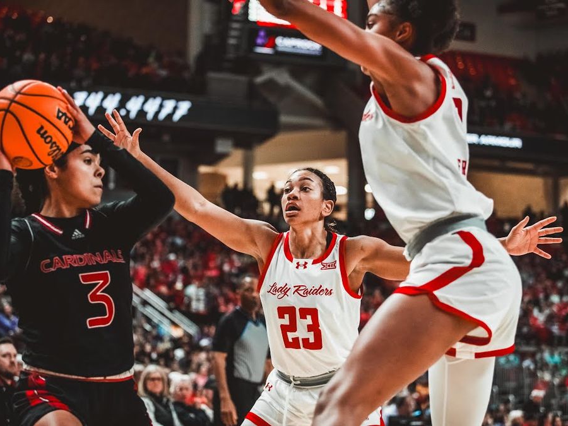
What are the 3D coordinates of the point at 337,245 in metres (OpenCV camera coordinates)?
(0.30, 0.19, 4.66)

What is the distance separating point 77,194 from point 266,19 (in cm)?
1768

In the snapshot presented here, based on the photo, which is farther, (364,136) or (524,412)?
(524,412)

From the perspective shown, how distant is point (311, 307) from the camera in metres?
4.43

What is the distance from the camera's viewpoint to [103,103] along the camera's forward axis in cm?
1888

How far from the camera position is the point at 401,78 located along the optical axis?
10.0 feet

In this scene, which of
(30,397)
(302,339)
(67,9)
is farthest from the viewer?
(67,9)

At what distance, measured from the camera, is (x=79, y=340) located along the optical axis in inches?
142

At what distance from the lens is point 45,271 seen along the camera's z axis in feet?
12.0

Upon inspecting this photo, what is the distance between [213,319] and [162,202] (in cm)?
1166

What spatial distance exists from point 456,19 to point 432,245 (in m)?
0.96

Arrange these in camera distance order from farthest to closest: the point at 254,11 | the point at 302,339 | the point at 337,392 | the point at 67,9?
the point at 67,9
the point at 254,11
the point at 302,339
the point at 337,392

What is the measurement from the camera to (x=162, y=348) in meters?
13.2

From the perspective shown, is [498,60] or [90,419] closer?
[90,419]

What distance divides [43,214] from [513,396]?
10277mm

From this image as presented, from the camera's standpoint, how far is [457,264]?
3.05 m

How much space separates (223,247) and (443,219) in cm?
1696

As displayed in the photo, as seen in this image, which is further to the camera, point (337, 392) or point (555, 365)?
point (555, 365)

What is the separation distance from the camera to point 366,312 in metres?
17.2

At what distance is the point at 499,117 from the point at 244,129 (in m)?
7.92

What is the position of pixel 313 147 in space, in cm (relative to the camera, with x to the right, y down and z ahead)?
(100, -216, 2746)

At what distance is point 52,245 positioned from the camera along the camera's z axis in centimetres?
373

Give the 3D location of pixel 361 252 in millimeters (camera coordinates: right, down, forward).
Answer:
(427, 220, 4572)
